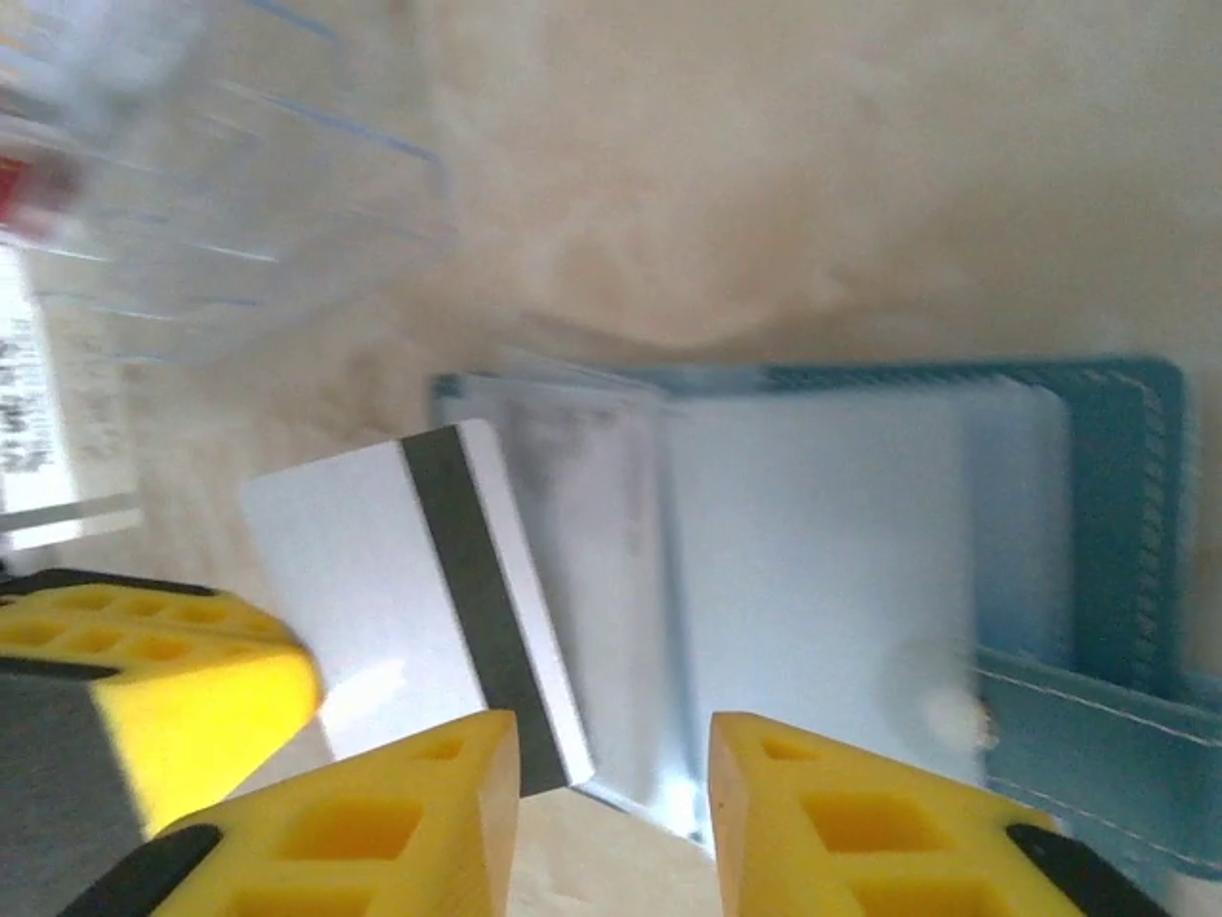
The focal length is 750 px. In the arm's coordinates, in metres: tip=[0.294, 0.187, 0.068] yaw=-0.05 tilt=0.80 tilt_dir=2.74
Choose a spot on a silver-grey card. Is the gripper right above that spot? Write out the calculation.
Silver-grey card: pixel (384, 595)
Going straight down, the gripper lands at: (795, 642)
Gap right in the picture ≈ -0.079 m
Gap up in the picture ≈ -0.005 m, after correcting for the viewing angle (in raw pixels, the point is above the landing spot)
Picture right, in the arm's axes = (cos(yaw), sin(yaw)) = (cos(-0.05), sin(-0.05)) = (0.999, -0.050)
Picture up, in the arm's axes = (-sin(yaw), cos(yaw)) = (0.050, 0.999)
Move = gap right × picture right + gap up × picture up = -0.079 × (0.999, -0.050) + (-0.005) × (0.050, 0.999) = (-0.079, -0.001) m
New position = tip + move = (0.294, 0.187) + (-0.079, -0.001) = (0.215, 0.186) m
Distance to move = √((-0.079)² + (-0.001)²) = 0.079 m
Lined up (within 0.02 m)? 0.079 ≥ 0.02, so no
